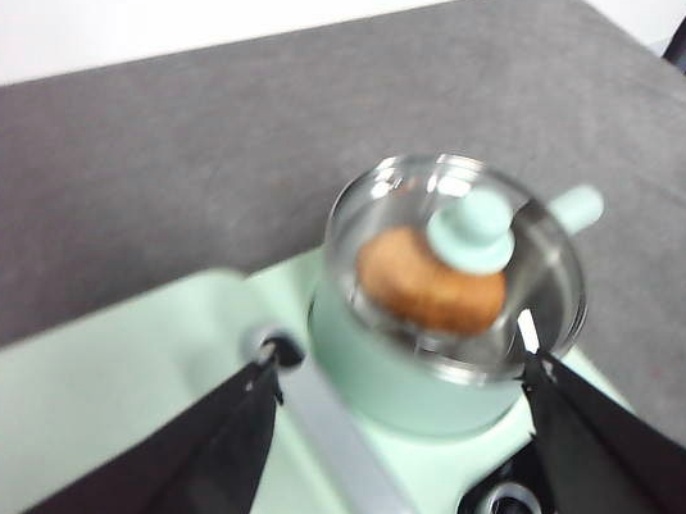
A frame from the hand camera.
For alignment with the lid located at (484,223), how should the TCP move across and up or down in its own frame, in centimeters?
4 centimeters to the right, 3 centimeters down

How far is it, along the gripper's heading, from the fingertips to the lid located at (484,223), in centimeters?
18 centimeters

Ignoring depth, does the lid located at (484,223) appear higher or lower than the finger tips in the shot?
higher

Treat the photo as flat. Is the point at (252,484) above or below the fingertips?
below

